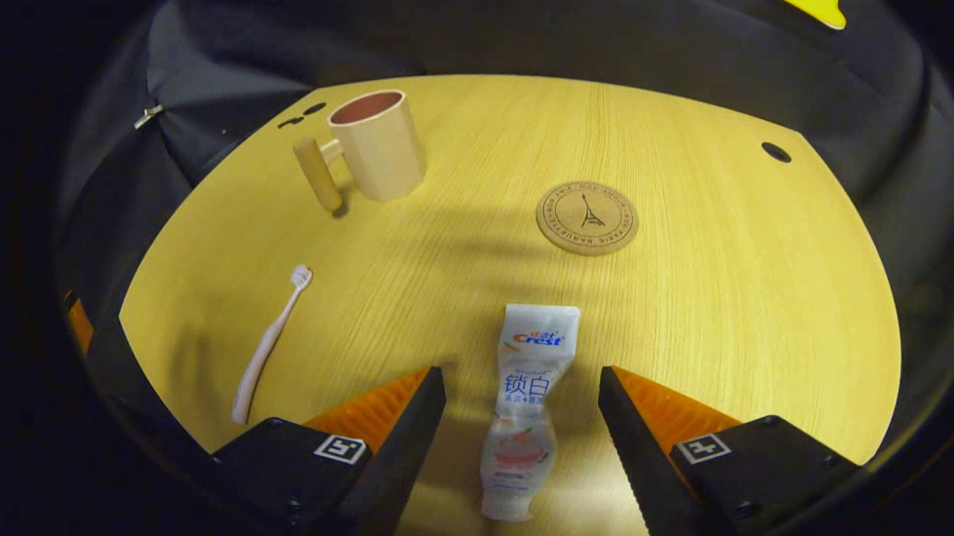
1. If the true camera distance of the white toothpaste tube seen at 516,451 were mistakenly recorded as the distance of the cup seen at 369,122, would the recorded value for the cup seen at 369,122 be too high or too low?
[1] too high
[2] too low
2
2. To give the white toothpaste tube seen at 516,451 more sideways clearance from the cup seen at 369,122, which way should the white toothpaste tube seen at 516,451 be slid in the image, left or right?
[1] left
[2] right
2
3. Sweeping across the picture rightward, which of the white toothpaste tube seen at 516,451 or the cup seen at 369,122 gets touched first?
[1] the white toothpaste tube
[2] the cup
2
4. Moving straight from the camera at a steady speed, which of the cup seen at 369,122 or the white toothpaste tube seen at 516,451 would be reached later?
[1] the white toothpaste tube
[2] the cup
2
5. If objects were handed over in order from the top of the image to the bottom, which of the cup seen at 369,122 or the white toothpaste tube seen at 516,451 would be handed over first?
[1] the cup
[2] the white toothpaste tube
1
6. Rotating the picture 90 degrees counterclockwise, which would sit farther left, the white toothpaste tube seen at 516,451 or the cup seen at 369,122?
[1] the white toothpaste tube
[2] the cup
2
